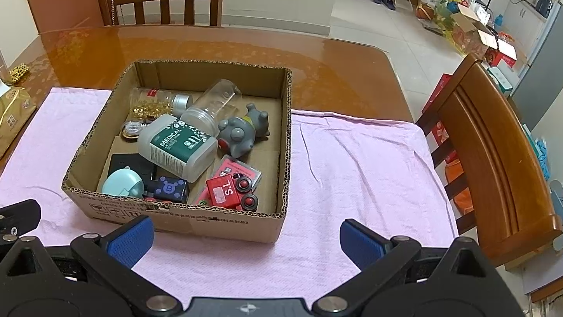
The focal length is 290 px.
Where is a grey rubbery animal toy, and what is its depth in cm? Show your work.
Location: (239, 133)
Edge pixels: (219, 146), (268, 115)
Span in the image = sqrt((268 - 219)^2 + (146 - 115)^2) = 58 px
Physical span ≈ 7.5 cm
Depth = focal length * physical span / span in the image = 290 * 7.5 / 58 = 37.5 cm
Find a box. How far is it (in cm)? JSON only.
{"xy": [265, 86], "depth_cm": 45.0}
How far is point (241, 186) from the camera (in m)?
0.317
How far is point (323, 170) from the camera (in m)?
0.400
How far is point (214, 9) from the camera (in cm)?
80.7
